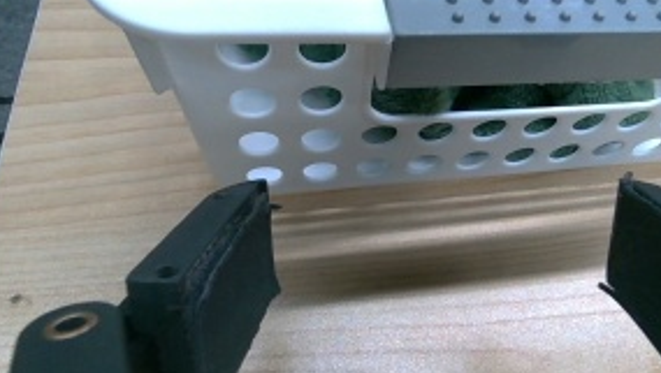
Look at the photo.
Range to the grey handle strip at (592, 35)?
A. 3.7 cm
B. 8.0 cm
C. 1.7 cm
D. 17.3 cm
B
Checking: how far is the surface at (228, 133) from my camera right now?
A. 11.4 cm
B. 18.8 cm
A
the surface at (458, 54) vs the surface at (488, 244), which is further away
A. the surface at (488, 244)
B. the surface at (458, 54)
A
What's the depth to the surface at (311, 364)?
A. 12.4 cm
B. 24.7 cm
A
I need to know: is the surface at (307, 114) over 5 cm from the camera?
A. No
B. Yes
B
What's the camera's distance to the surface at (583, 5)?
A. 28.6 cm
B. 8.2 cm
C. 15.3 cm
B
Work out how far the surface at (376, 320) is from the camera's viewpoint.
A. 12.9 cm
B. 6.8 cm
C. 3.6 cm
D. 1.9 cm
A
